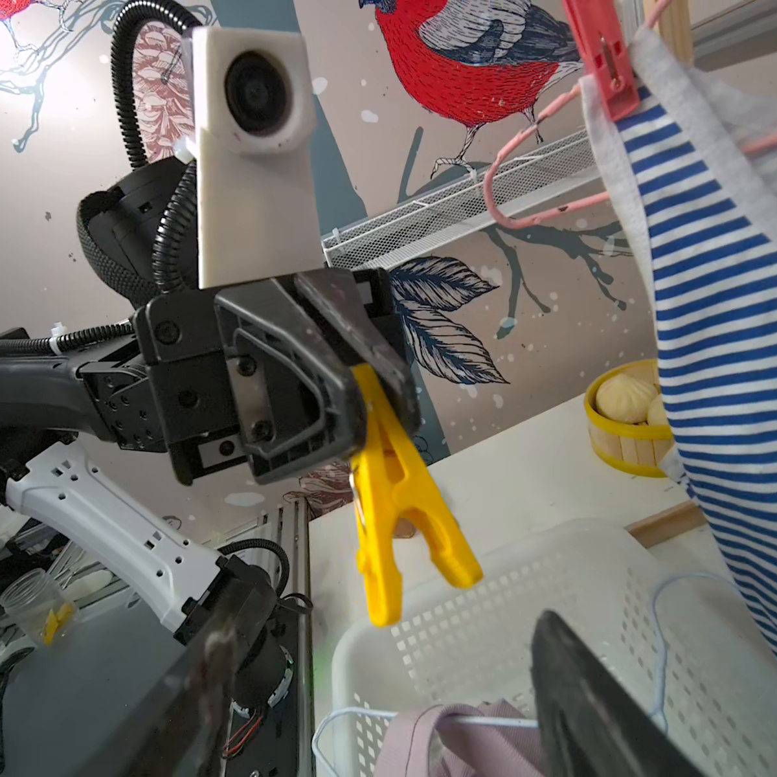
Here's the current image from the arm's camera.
Operator: In a frame centered on the yellow clothespin at (394, 487) with image x pointing right, is the x coordinate of the red clothespin at (596, 33) negative or positive?
(a) positive
(b) negative
Robot: a
Operator: If the camera photo were rotated 360 degrees, which side of the red clothespin at (596, 33) would the yellow clothespin at (394, 487) appear on: left or right?
(a) left
(b) right
Robot: a
Operator: Working up from the photo's lower edge, would the yellow clothespin at (394, 487) be met later than the red clothespin at (596, 33)?
(a) yes
(b) no
Robot: b
Operator: Reading the photo row by row from the top, which of the red clothespin at (596, 33) or the yellow clothespin at (394, 487) would you reach first?
(a) the yellow clothespin
(b) the red clothespin
Robot: b
